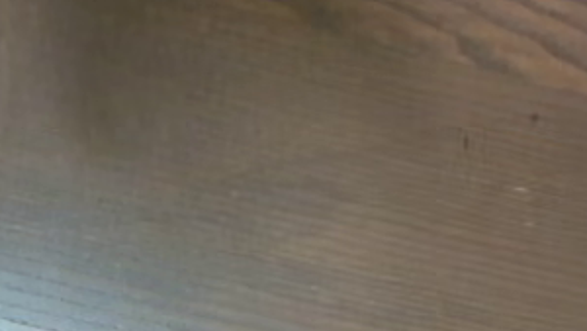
I'm trying to figure out if pixel (18, 226) or pixel (554, 132) is closer to the camera. Which? Reply in plain English.
Pretty sure it's pixel (18, 226).
what is distance of pixel (241, 143) to the camera
No need to be exact. Reply in plain English.
Around 294 millimetres.
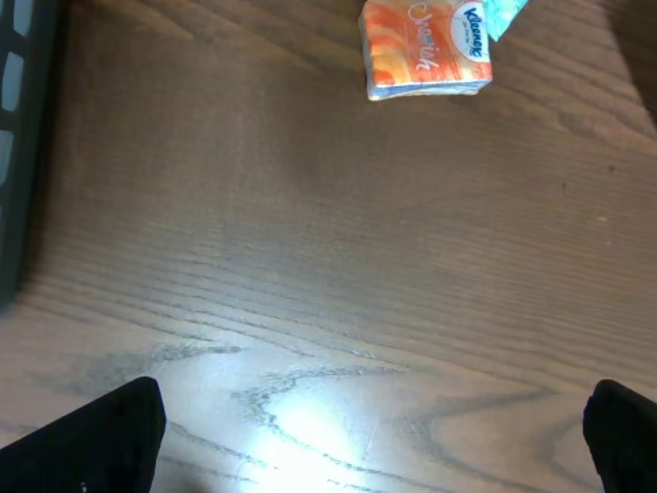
I'm trying to figure out if pixel (40, 471) or pixel (258, 270) is closer to the camera. Which? Reply in plain English.
Pretty sure it's pixel (40, 471).
what is distance of pixel (478, 48) to the camera
No need to be exact. Reply in plain English.
Around 245 millimetres.
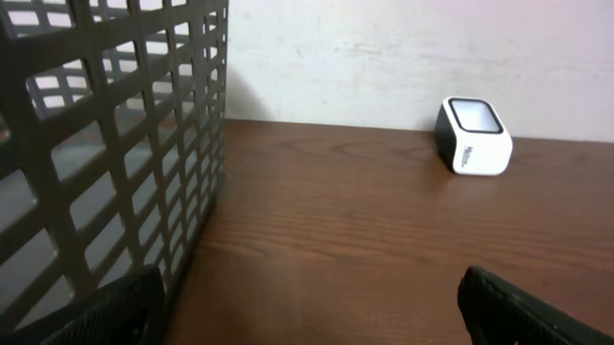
I'm trying to figure out if pixel (177, 50) or pixel (428, 304) is closer to the camera. Which? Reply in plain English.
Pretty sure it's pixel (177, 50).
what is distance of pixel (203, 77) to the camera
No need to be exact. Reply in plain English.
Around 246 millimetres.
